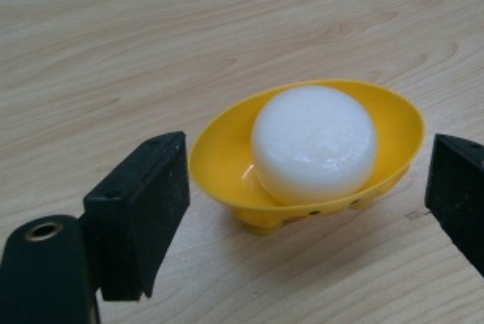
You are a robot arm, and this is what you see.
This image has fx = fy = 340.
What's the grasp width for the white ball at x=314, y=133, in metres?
0.063
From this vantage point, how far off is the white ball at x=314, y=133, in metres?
0.170
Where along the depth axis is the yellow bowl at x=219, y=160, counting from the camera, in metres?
0.190
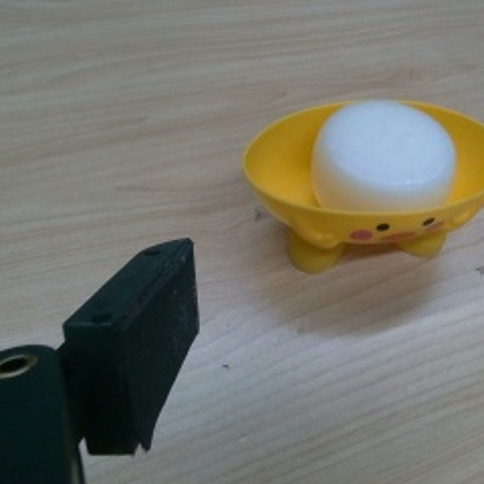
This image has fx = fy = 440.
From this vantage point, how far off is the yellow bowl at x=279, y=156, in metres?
0.213
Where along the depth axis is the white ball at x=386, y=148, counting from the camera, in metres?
0.192
